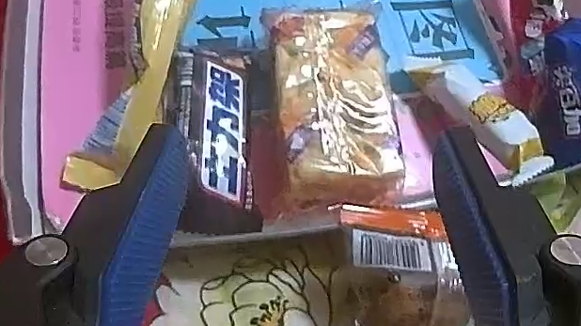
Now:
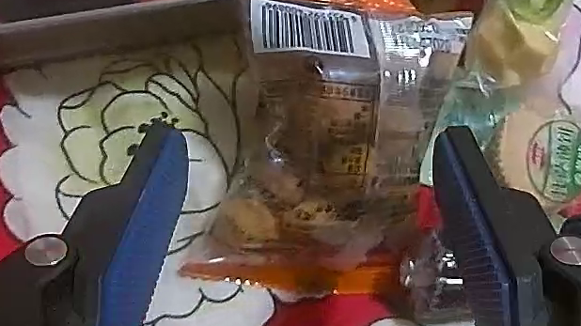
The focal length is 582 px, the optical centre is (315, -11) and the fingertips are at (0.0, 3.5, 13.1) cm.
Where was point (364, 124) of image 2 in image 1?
[424, 315]
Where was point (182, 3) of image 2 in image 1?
[304, 232]
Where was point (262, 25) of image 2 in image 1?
[360, 249]
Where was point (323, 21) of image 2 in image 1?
[401, 245]
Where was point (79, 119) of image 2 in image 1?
[215, 297]
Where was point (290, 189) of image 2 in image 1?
out of view
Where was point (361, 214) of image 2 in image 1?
out of view
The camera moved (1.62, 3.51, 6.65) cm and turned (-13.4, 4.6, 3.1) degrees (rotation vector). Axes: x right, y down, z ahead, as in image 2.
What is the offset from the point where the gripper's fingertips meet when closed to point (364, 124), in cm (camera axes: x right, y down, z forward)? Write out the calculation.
Match in image 1: (424, 315)
Lens distortion: too large to triangulate
Depth ≈ 13.3 cm
Right of the camera = (x - centre x) * depth / focal length = (364 - 315) * 13.3 / 582 = 1.1 cm
Down from the camera = (y - centre y) * depth / focal length = (124 - (-11)) * 13.3 / 582 = 3.1 cm
From the fingertips = (right, down, depth) - fingertips = (1.1, 3.1, 13.3) - (0.0, 3.5, 13.1) = (1.1, -0.4, 0.2) cm
Between the fingers? yes
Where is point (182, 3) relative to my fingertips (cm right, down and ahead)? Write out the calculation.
Match in image 1: (304, 232)
Lens distortion: large, but it has little effect on this depth
Without the rotation = (304, 232) rotated by (13.4, -4.6, -3.1) degrees = (268, 86)
Disparity in x = 268 - 182 = 86 px
Pixels from centre = 268 - 315 = -47 px
Depth = (focal length * move right - pixels from centre * move ahead) / disparity = (582 * 1.62 - (-47) * 6.65) / 86 = (942.84 - (-312.55)) / 86 = 1255.39 / 86 = 14.6 cm
Right of the camera = (x - centre x) * depth / focal length = (182 - 315) * 14.6 / 582 = -3.3 cm
Down from the camera = (y - centre y) * depth / focal length = (3 - (-11)) * 14.6 / 582 = 0.4 cm
From the fingertips = (right, down, depth) - fingertips = (-3.3, 0.4, 14.6) - (0.0, 3.5, 13.1) = (-3.3, -3.1, 1.5) cm
Between the fingers? no
